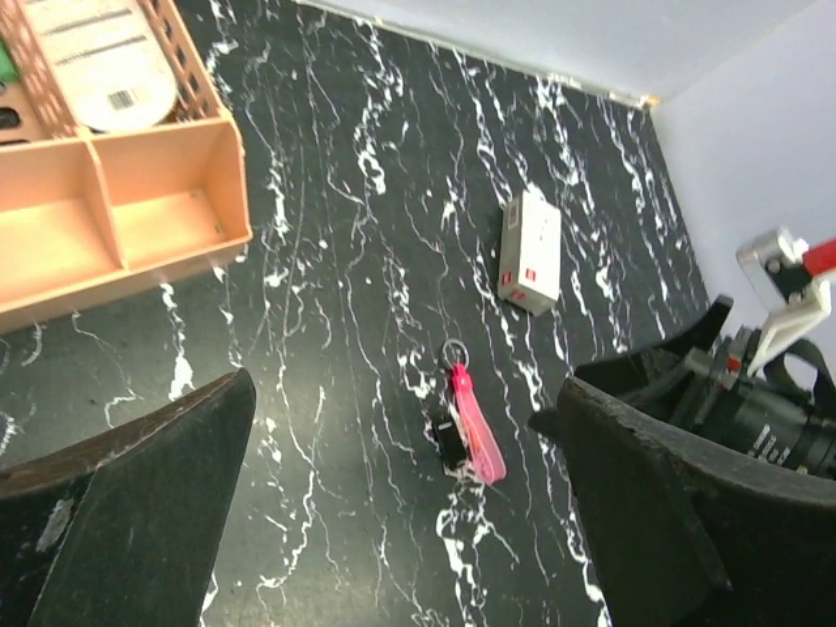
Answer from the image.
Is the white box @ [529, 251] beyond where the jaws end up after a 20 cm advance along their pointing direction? Yes.
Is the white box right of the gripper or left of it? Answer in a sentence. In this image, the white box sits on the gripper's right.
